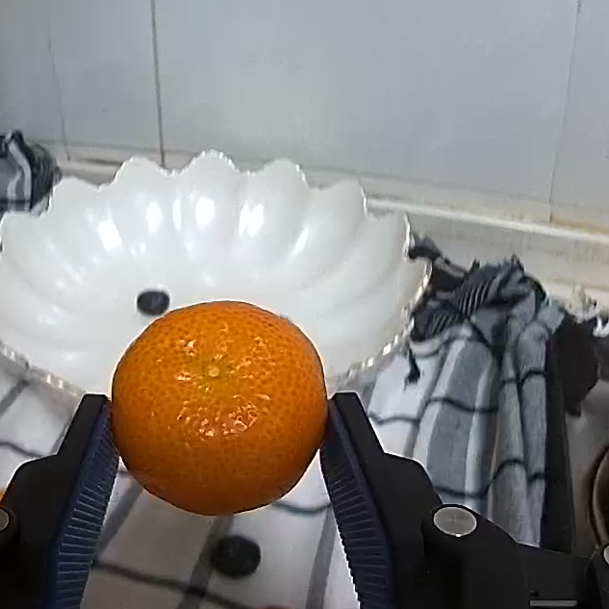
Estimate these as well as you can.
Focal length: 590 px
Out of the bowl near column 200, row 241 and the mandarin near column 218, row 418, the one further from the camera is the bowl.
The estimated width of the mandarin near column 218, row 418 is 1.7 inches.
